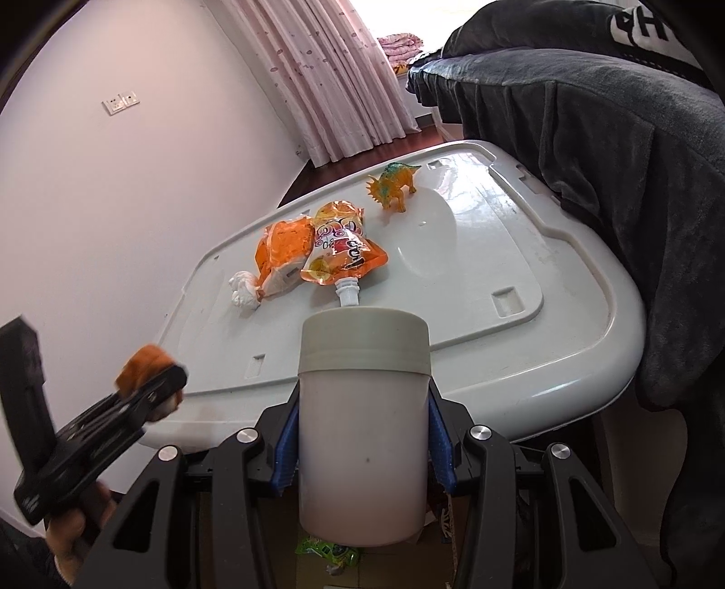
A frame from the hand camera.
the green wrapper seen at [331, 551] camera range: 13.5 inches
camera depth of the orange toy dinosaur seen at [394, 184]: 11.8 inches
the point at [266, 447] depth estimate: 2.9 inches
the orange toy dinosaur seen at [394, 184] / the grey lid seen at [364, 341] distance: 10.6 inches
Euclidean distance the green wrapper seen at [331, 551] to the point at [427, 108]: 90.4 inches
